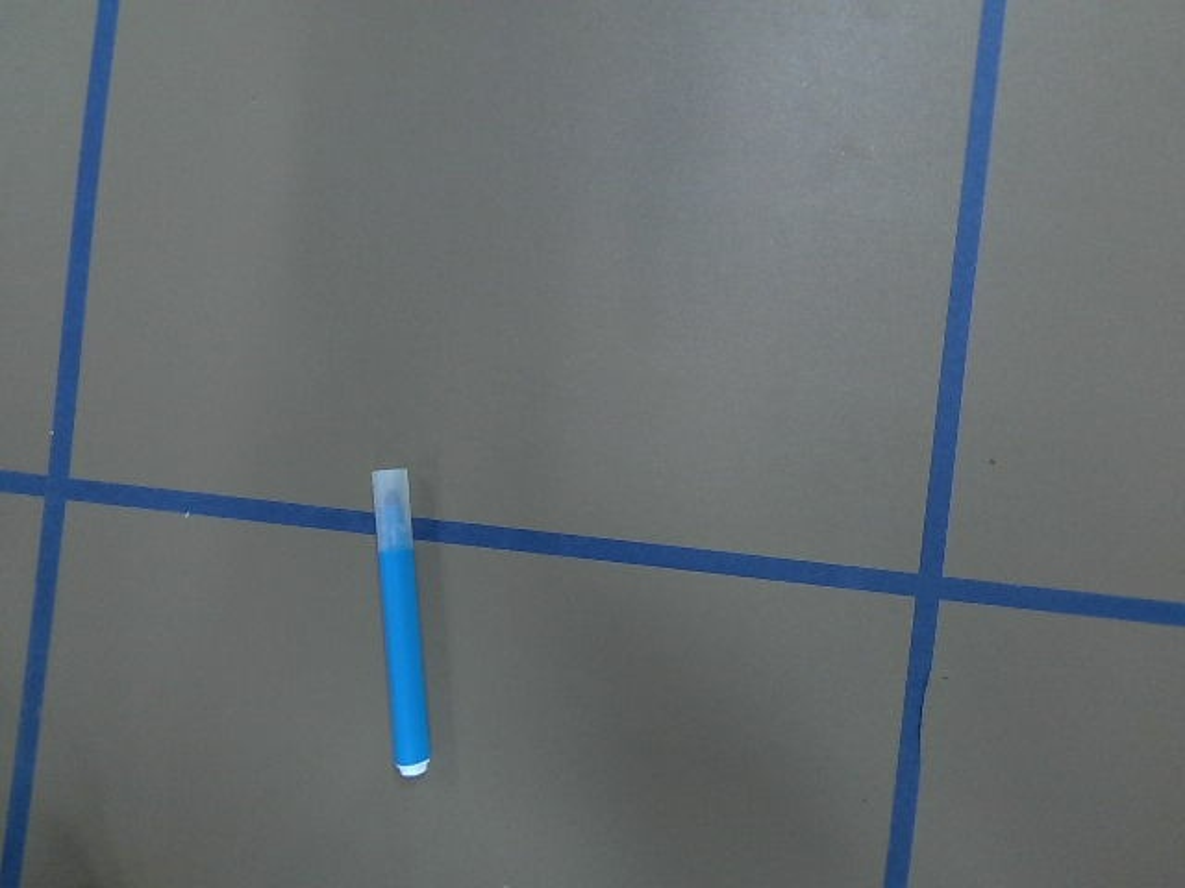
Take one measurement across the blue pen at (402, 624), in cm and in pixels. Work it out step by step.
Real size ~ 13.2 cm
Edges: (390, 471), (414, 775)
Apparent size = sqrt((414 - 390)**2 + (775 - 471)**2) = 305 px
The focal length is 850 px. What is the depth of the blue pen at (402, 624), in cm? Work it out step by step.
Depth = focal length * real size / apparent size = 850 * 13.2 / 305 = 36.8 cm
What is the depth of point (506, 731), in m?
0.379
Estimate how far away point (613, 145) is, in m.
0.381
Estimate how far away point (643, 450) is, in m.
0.378
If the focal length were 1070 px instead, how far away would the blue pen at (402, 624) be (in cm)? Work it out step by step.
Depth = focal length * real size / apparent size = 1070 * 13.2 / 305 = 46.3 cm
